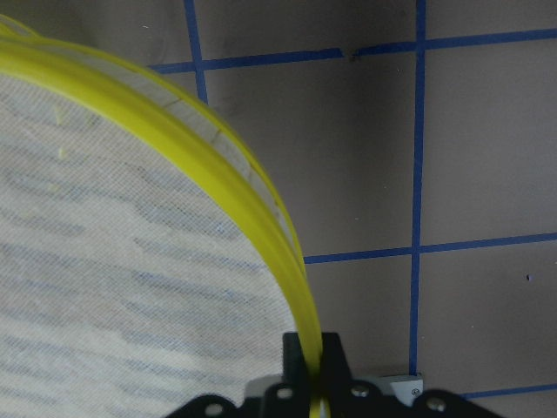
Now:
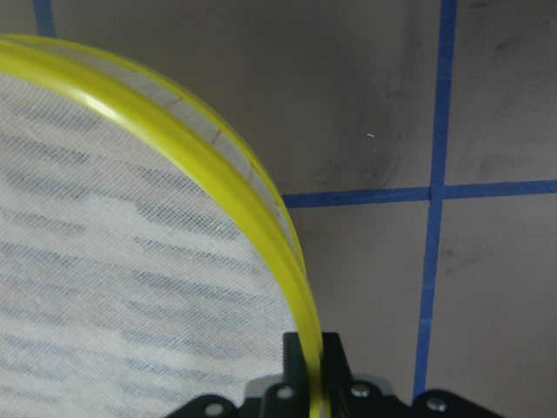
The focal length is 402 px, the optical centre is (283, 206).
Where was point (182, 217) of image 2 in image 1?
moved
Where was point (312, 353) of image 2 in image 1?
moved
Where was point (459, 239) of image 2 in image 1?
[221, 99]
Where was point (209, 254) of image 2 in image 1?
moved
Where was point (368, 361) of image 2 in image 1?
hidden
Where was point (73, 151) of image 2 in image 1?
moved
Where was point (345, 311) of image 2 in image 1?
hidden
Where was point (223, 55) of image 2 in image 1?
out of view
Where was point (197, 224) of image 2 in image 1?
moved
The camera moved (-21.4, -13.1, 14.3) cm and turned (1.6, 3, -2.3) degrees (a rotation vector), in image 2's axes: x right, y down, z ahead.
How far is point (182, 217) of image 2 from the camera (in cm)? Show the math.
Match in image 1: it moved, so can't triangulate
Depth by eye ≈ 15.0 cm
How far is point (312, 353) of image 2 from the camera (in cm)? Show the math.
Match in image 1: it moved, so can't triangulate
Depth by eye ≈ 13.6 cm
